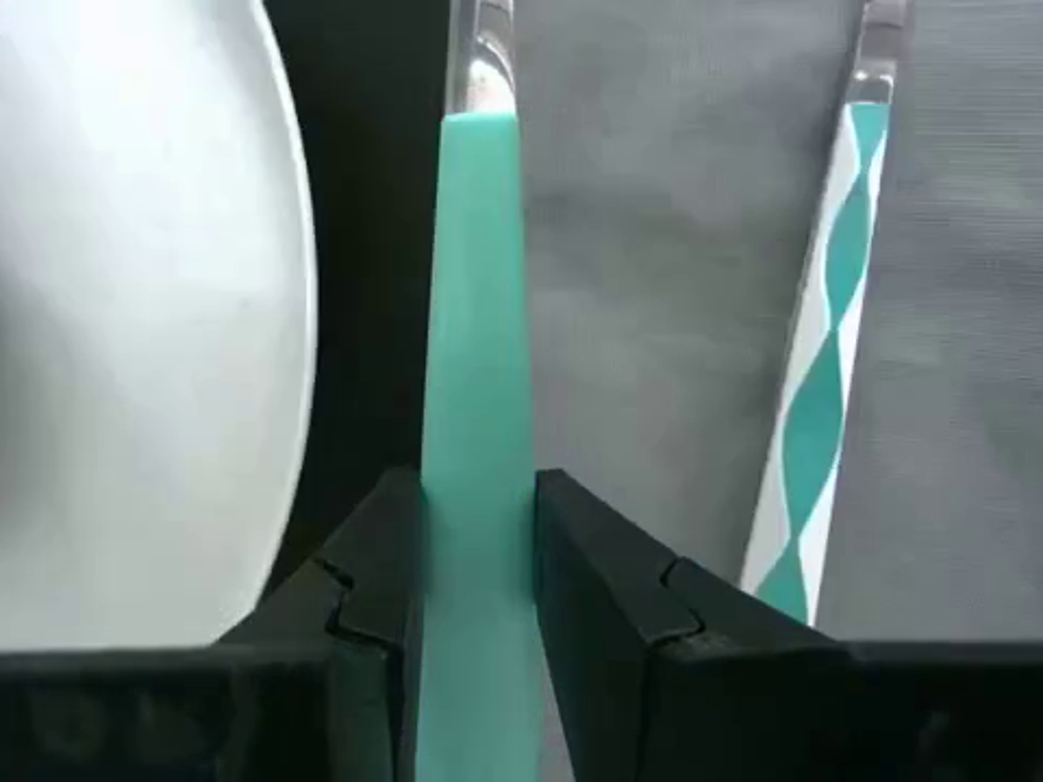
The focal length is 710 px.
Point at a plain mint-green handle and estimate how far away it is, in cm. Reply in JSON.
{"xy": [483, 670], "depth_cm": 9.8}
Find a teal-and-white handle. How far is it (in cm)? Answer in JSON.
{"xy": [783, 568], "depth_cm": 12.9}
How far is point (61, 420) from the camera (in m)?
0.18
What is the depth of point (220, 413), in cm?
16.1
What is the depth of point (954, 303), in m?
0.12
